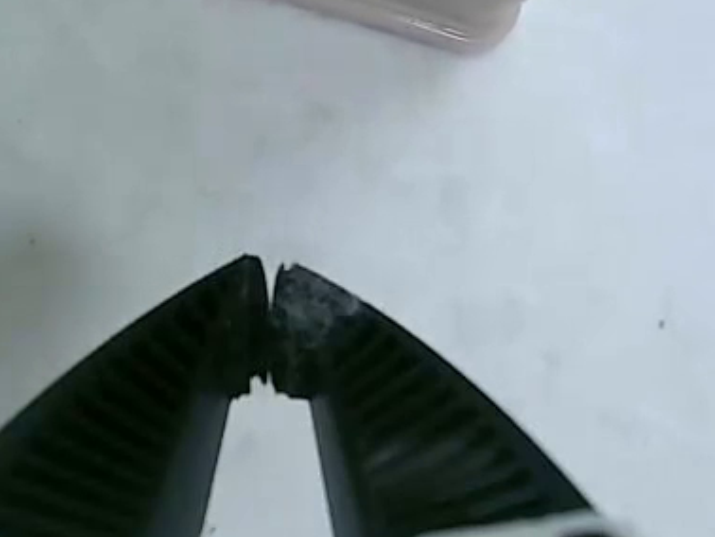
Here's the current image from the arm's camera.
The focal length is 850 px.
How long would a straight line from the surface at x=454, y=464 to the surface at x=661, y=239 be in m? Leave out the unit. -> 0.151
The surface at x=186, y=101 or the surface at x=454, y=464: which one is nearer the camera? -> surface at x=454, y=464
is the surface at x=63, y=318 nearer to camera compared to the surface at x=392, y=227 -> Yes
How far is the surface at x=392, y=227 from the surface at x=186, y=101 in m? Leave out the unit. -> 0.055
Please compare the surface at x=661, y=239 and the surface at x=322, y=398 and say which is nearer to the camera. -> surface at x=322, y=398
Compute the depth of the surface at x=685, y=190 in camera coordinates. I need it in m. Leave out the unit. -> 0.234
